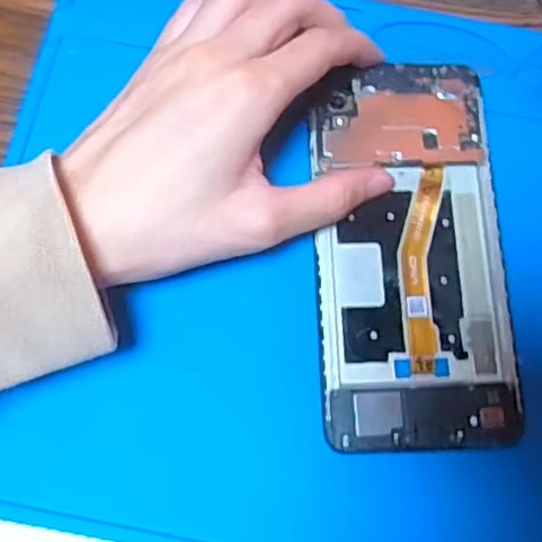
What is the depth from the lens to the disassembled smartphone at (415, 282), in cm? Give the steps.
Edge pixels: (405, 63), (425, 450)
Physical size across the line of sight ≈ 14.7 cm
Size in pixels = √((425 - 405)² + (450 - 63)²) = 388 px
Focal length ≈ 720 px
Depth = focal length × physical size / size in pixels = 720 × 14.7 / 388 = 27.3 cm
